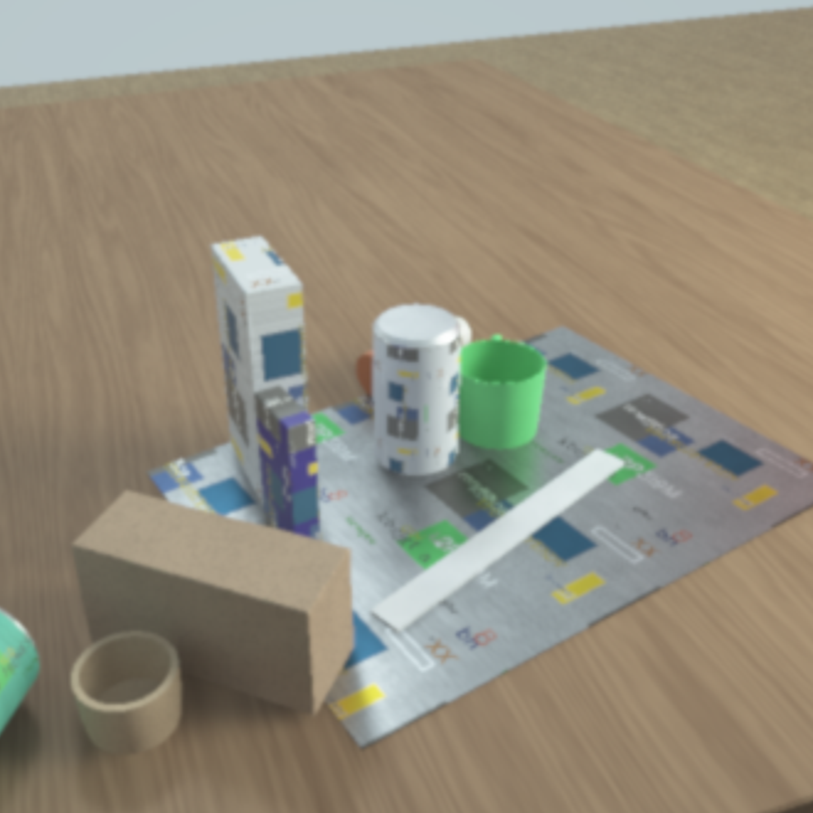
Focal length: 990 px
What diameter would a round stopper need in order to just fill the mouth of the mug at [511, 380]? 73 millimetres.
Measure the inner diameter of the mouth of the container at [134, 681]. 52 millimetres.
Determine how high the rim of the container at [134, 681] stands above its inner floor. 33 millimetres.
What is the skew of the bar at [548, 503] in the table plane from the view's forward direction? 43 deg.
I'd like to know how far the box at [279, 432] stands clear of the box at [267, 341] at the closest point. 20 millimetres.
